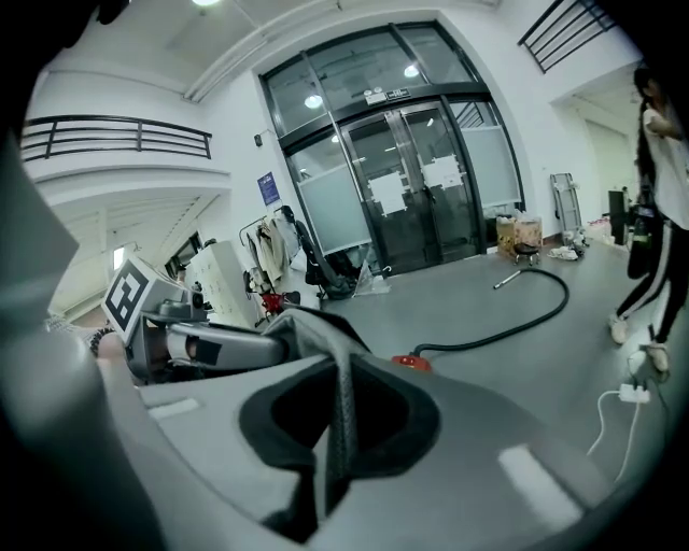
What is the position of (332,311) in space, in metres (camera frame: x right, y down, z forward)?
(-0.173, 0.501, 2.137)

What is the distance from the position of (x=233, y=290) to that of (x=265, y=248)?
45.77 inches

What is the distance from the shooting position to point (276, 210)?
206.9cm

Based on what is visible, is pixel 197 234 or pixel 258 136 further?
pixel 197 234

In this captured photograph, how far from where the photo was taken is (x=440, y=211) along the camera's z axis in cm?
211.3

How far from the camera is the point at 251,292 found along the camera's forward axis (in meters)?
2.345

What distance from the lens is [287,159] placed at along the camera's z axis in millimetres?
2258

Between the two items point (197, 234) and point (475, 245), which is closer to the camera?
point (475, 245)

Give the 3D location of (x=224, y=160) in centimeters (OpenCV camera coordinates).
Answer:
(-212.4, -200.1, 212.2)

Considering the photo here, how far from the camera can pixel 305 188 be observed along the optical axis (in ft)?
7.845

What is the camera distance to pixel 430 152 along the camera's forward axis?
6.094 feet

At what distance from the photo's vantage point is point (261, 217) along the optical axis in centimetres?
220.8

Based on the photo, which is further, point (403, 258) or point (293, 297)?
point (403, 258)

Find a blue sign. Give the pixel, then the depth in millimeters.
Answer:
(266, 188), 2179 millimeters

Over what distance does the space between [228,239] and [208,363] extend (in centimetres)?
330.6

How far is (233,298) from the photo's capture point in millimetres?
2506

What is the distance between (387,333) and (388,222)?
1.630m

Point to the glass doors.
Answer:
(415, 231)

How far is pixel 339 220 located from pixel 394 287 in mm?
1321
